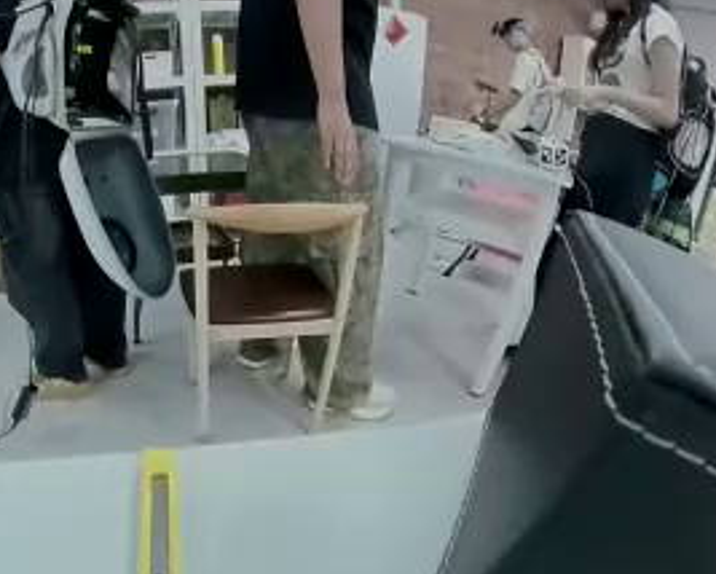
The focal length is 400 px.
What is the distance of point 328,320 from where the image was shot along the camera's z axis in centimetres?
102.0

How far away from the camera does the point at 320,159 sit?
3.215ft

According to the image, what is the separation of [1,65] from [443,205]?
136.1 cm

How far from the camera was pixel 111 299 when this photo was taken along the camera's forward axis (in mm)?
1106

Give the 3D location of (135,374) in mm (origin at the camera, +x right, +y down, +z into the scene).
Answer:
(-744, 278, 1228)

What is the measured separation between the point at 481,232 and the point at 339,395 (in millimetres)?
709

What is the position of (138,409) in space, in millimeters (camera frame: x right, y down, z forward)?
(-653, 359, 1075)

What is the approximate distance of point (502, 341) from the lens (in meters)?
1.485

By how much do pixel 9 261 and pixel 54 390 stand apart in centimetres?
45.9

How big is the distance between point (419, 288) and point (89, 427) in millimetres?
1779

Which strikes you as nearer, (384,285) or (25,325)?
(25,325)

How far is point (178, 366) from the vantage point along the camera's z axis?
132.1 centimetres

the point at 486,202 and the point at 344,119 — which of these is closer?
the point at 344,119

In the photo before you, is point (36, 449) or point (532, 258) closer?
point (36, 449)

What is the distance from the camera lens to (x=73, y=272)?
0.975m

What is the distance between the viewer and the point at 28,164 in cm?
75.6

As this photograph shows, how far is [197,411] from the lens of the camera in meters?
1.131
